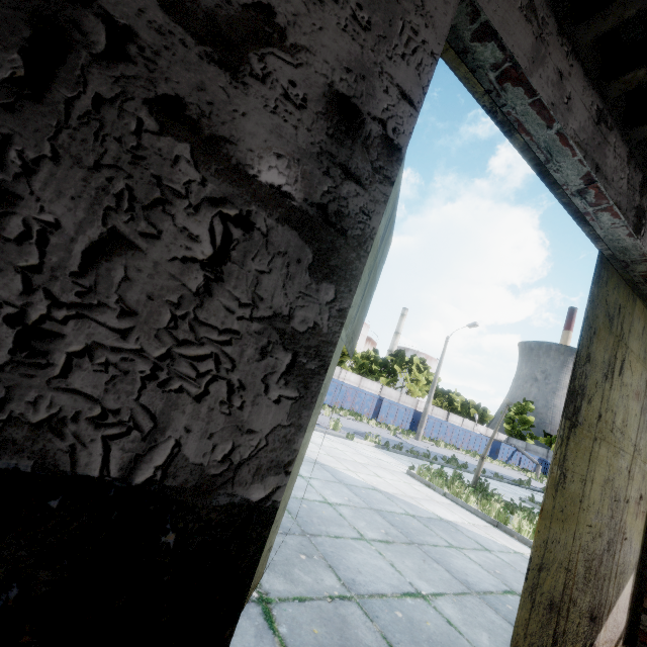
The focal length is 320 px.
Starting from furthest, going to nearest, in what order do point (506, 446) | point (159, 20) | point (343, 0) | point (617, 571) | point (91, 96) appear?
point (506, 446) → point (617, 571) → point (343, 0) → point (159, 20) → point (91, 96)

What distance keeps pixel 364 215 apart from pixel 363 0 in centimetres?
91

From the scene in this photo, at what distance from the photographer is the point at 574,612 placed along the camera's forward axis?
3184 millimetres

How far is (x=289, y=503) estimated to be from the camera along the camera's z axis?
4.68m

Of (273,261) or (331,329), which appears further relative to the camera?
(331,329)

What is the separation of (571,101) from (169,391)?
10.3 feet

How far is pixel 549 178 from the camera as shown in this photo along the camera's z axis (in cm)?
265

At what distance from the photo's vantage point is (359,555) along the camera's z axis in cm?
393

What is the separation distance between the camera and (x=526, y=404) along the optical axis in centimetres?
5109

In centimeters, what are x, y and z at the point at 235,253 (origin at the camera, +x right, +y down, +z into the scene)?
(-31, -25, 115)

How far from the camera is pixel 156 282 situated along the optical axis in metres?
1.03

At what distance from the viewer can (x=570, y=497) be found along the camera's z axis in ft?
10.1

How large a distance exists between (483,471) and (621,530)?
16416 mm

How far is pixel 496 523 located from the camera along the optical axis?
7672 millimetres

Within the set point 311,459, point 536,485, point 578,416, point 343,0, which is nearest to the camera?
point 343,0

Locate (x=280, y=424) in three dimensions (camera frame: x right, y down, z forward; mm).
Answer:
(-166, 389, 1251)

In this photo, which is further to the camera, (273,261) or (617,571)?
(617,571)

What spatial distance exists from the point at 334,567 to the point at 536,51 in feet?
15.5

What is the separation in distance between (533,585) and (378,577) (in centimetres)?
155

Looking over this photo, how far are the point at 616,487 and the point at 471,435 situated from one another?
112ft

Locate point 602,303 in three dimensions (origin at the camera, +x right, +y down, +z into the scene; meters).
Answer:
(2.83, -0.20, 3.29)

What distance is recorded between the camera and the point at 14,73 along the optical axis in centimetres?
85

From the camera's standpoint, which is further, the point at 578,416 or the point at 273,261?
the point at 578,416
